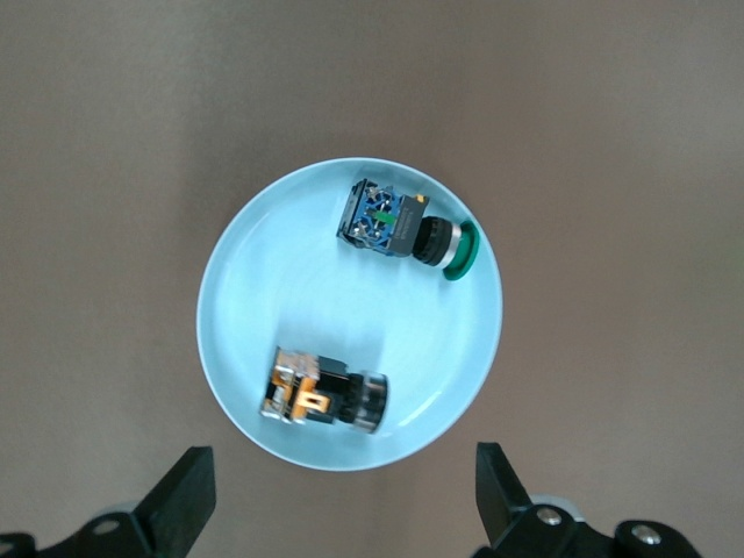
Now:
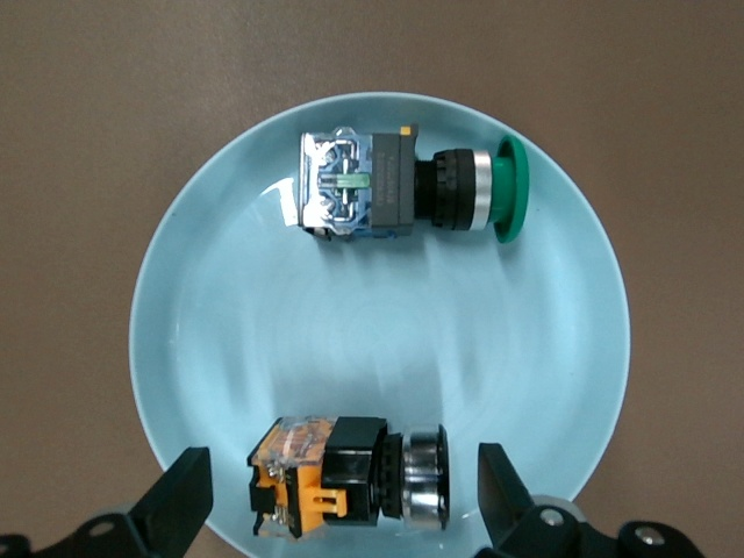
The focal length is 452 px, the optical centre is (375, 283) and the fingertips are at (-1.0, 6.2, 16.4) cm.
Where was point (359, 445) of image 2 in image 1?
[340, 373]
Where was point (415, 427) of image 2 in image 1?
[370, 373]
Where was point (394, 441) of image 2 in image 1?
[358, 377]
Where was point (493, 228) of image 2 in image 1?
[442, 268]
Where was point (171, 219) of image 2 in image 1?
[260, 196]
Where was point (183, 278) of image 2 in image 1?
[245, 235]
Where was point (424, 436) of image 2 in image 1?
[376, 379]
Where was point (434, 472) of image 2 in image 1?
[378, 401]
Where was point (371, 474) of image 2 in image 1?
[343, 392]
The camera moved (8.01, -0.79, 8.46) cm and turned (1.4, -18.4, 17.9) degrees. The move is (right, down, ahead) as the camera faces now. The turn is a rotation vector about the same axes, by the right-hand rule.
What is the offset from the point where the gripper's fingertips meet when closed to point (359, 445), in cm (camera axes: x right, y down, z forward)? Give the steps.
Same point in image 1: (340, 373)
Lens distortion: small
Corrected for the turn = (340, 373) rotated by (-1.4, 18.4, -17.9) degrees = (518, 371)
Parallax in x = 518 − 359 = 159 px
Pixels from centre = 518 − 375 = 143 px
Depth = (focal length × move right − pixels from centre × move ahead) / parallax = (452 × 8.01 − 143 × 8.46) / 159 = (3620.52 − 1209.78) / 159 = 2410.74 / 159 = 15.2 cm
Right of the camera = (x − centre x) × depth / focal length = (359 − 375) × 15.2 / 452 = -0.5 cm
Down from the camera = (y − centre y) × depth / focal length = (445 − 283) × 15.2 / 452 = 5.4 cm
From the fingertips = (right, down, depth) − fingertips = (-0.5, 5.4, 15.2) − (-1.0, 6.2, 16.4) = (0.5, -0.8, -1.2) cm
If I closed now, would that point be between the fingertips? yes
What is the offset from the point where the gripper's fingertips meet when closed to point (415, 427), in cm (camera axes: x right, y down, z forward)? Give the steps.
Same point in image 1: (370, 373)
Lens distortion: small
Corrected for the turn = (370, 373) rotated by (-1.4, 18.4, -17.9) degrees = (550, 364)
Parallax in x = 550 − 415 = 135 px
Pixels from centre = 550 − 375 = 175 px
Depth = (focal length × move right − pixels from centre × move ahead) / parallax = (452 × 8.01 − 175 × 8.46) / 135 = (3620.52 − 1480.5) / 135 = 2140.02 / 135 = 15.9 cm
Right of the camera = (x − centre x) × depth / focal length = (415 − 375) × 15.9 / 452 = 1.4 cm
Down from the camera = (y − centre y) × depth / focal length = (427 − 283) × 15.9 / 452 = 5.1 cm
From the fingertips = (right, down, depth) − fingertips = (1.4, 5.1, 15.9) − (-1.0, 6.2, 16.4) = (2.4, -1.1, -0.5) cm
If I closed now, would that point be between the fingertips? maybe
